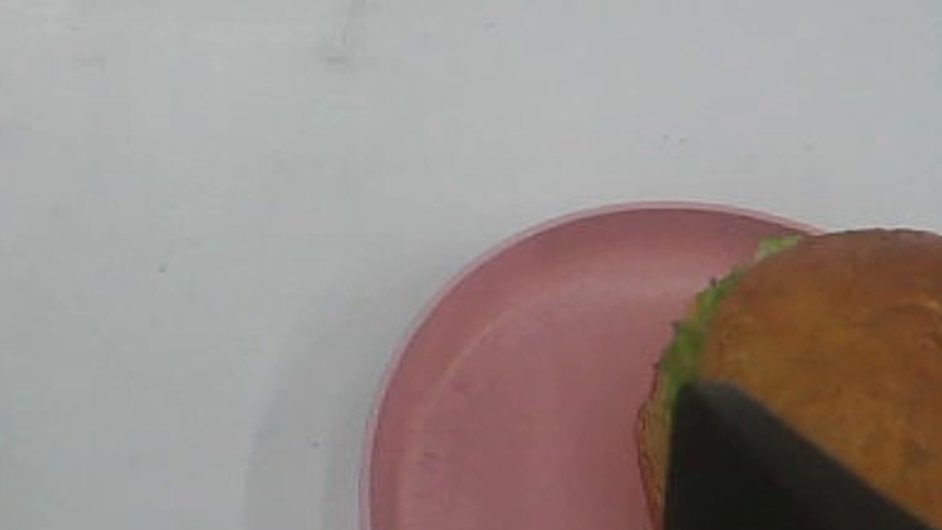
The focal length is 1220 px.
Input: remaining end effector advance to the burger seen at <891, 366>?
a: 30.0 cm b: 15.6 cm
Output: b
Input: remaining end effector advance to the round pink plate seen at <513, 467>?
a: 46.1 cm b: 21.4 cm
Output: b
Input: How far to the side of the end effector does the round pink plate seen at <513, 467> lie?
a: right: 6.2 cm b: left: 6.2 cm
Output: a
